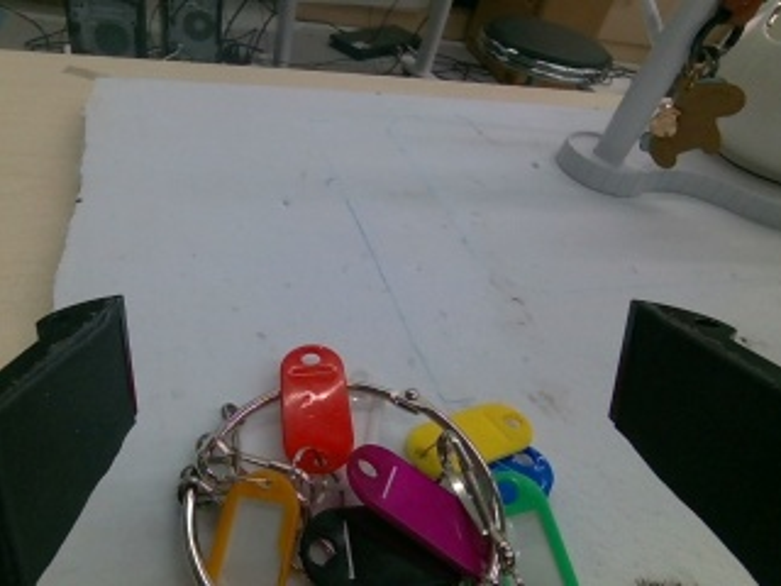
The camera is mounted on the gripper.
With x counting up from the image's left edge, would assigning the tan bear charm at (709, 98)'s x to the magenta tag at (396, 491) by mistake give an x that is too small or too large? too large
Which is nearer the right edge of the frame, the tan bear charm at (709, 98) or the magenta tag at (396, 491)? the tan bear charm
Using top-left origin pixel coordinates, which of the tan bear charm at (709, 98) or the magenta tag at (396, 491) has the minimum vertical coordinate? the tan bear charm
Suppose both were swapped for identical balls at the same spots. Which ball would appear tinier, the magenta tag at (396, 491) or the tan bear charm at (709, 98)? the tan bear charm
